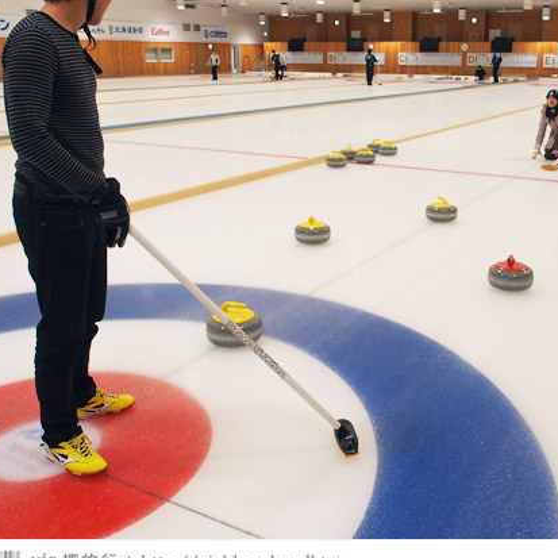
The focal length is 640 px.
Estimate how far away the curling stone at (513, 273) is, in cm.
406.2
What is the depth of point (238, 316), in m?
3.332
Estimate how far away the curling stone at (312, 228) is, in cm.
500.4
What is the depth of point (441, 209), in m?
5.680
